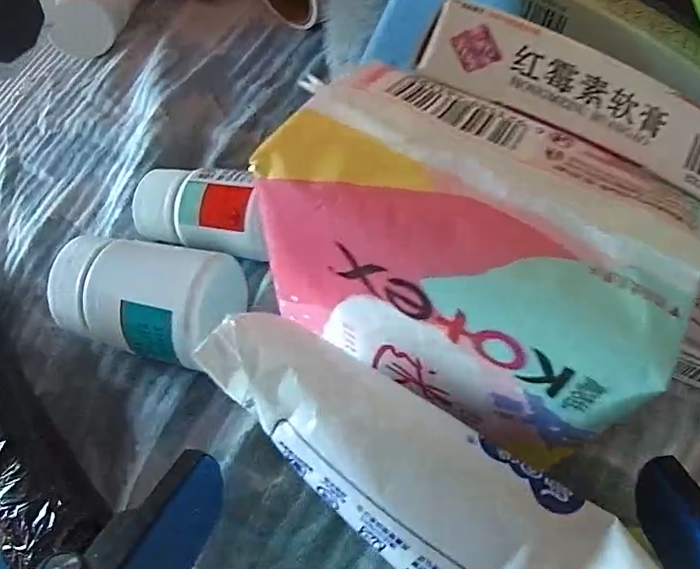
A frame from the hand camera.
Q1. Range to the white wipes pack at (467, 517)? A rough figure will do. Tell me briefly.
A1. Roughly 0.07 m.

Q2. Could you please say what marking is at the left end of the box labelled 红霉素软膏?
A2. A reddish-pink diamond

Q3. Is the point at (620, 477) more than 0.23 m from where the picture was taken?
A3. no

Q4. In terms of depth, which comes first from the camera: the point at (369, 30) or the Kotex pack at (475, 279)? Tell me briefly.
A4. Pretty sure it's the Kotex pack at (475, 279).

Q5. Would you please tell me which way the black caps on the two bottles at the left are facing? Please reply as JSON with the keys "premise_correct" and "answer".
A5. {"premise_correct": false, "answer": "The caps on those two bottles are white, not black; they face left."}

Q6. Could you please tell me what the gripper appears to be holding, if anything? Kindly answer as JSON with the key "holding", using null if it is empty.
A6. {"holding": null}

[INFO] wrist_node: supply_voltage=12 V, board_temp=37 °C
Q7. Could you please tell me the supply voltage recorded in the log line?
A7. 12 V

Q8. Need to know the nearer one: the point at (542, 376) or the point at (96, 301). Tell me briefly.
A8. Pretty sure it's the point at (542, 376).

